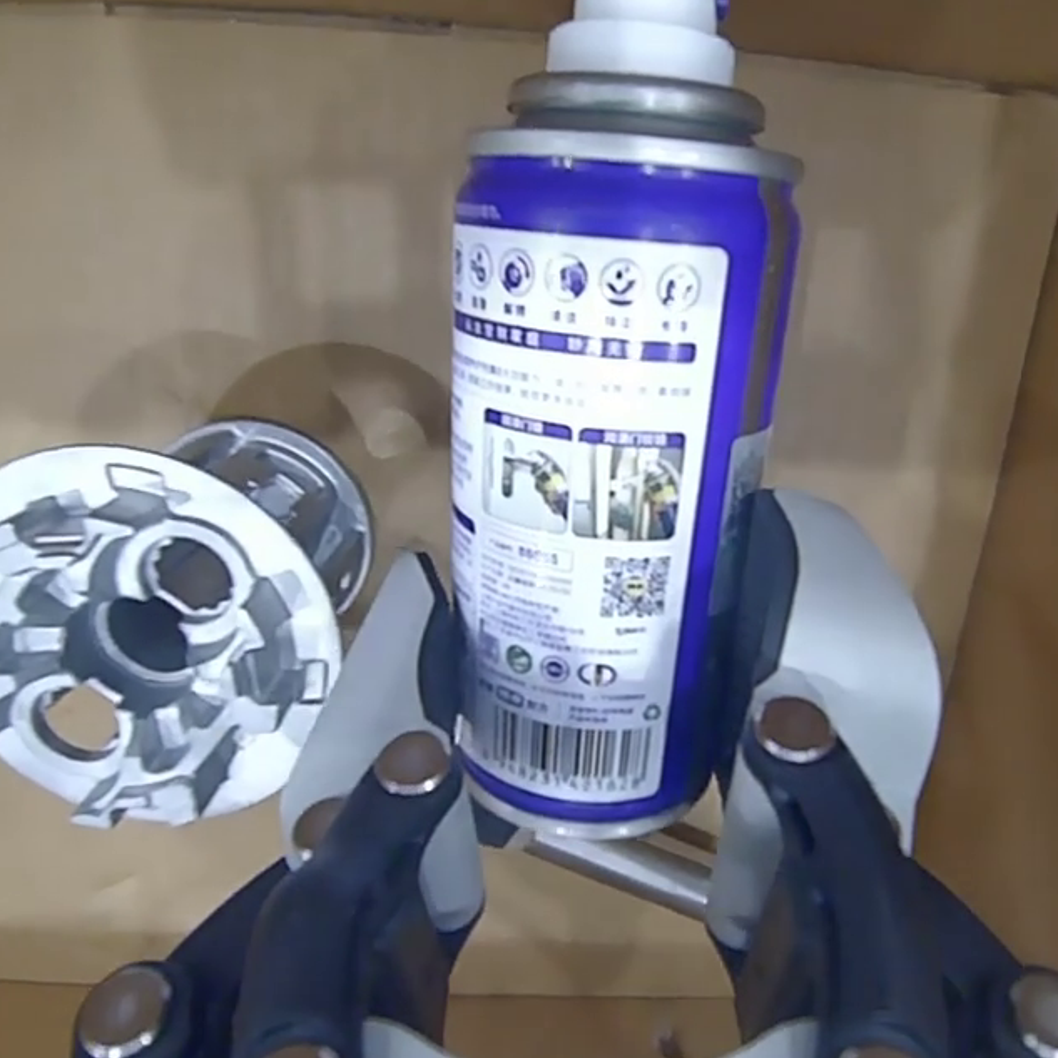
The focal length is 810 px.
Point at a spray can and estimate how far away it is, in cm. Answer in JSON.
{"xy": [624, 259], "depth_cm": 9.3}
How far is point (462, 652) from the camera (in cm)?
11.7
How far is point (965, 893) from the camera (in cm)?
18.2
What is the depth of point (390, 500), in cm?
15.9
